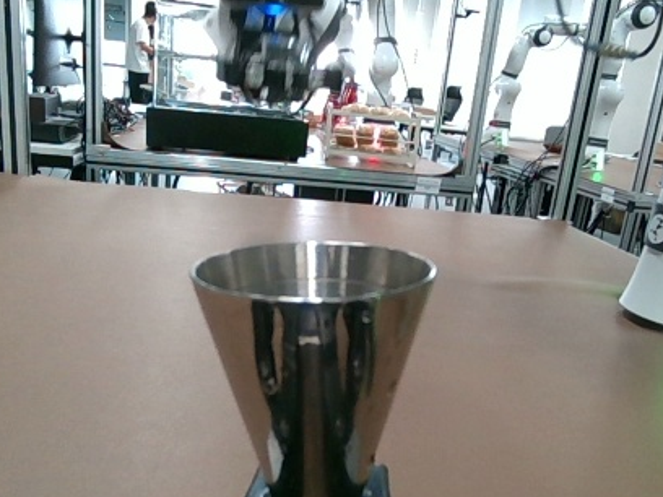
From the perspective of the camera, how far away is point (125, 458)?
1.325 feet

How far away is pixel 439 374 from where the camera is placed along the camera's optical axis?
573mm

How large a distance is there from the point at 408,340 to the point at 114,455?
355 millimetres

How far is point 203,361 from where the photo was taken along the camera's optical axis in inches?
21.82

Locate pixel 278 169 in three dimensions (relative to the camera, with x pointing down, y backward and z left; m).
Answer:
(-0.231, -1.893, 0.154)

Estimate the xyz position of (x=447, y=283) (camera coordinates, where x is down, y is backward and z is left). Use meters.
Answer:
(0.048, -0.860, -0.160)

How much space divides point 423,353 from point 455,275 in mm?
313

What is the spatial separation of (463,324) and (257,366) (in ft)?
2.08

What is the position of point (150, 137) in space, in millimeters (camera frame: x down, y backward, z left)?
(-326, -1905, 532)

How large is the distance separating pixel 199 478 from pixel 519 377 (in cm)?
32.3

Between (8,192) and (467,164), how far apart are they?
1371 mm

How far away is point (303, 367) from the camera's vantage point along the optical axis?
102 millimetres

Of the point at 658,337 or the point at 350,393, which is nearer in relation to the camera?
the point at 350,393

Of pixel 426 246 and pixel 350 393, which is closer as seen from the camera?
pixel 350 393

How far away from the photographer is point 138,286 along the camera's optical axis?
0.73 metres

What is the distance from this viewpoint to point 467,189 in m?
2.06

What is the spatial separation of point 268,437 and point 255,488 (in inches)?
1.63

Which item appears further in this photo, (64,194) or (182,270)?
(64,194)

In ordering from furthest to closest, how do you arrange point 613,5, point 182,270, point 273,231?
point 613,5, point 273,231, point 182,270

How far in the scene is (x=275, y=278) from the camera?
13.5 cm

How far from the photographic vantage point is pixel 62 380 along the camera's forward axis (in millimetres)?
495

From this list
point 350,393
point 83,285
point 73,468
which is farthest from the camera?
point 83,285

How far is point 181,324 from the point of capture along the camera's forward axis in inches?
24.89
